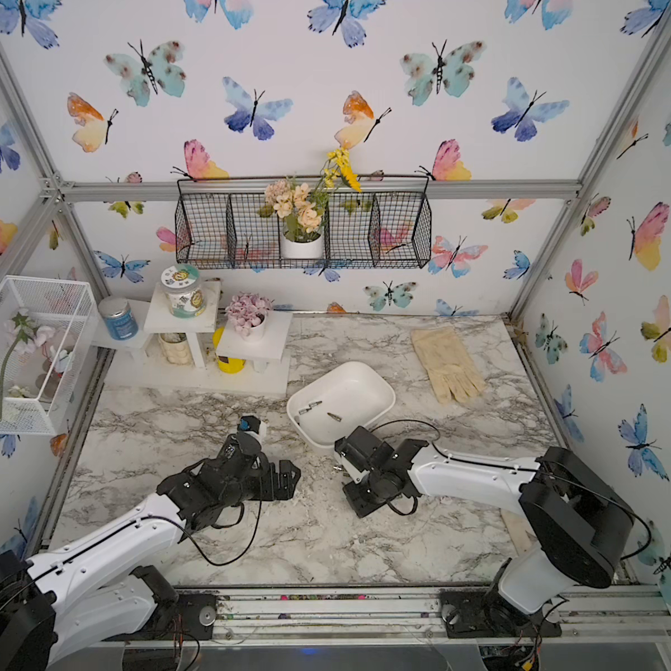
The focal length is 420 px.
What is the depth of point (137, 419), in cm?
102.0
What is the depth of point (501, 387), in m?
1.078
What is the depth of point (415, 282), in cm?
118.4
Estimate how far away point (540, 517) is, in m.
0.453
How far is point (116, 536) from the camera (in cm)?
50.2
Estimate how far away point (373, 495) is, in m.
0.752
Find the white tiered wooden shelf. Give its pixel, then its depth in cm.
(203, 354), 107.0 cm
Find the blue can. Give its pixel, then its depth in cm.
(121, 324), 92.2 cm
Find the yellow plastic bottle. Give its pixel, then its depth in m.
(229, 365), 1.055 m
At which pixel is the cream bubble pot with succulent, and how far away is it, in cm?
(175, 344), 104.7 cm
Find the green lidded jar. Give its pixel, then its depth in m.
(185, 297), 0.866 m
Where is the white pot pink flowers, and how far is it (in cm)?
(247, 312), 88.6 cm
